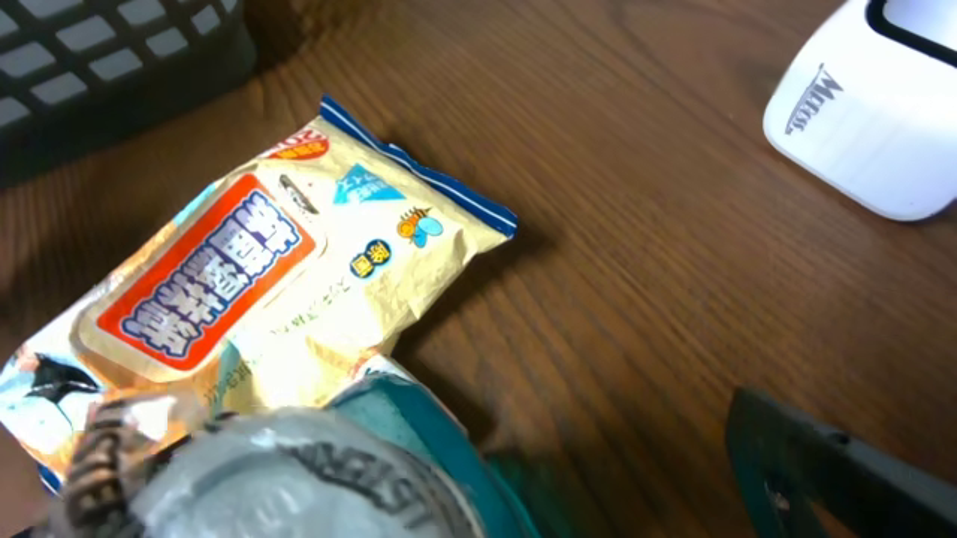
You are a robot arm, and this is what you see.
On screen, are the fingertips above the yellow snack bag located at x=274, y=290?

no

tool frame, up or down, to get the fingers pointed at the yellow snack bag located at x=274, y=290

down

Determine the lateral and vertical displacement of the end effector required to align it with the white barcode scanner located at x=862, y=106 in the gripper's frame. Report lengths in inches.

right: 6.4 in, up: 1.9 in

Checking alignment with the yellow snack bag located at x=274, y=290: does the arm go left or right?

left

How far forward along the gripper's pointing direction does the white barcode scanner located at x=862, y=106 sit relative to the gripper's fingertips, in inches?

5.6 in

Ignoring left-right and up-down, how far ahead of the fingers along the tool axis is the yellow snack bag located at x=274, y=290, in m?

0.114 m

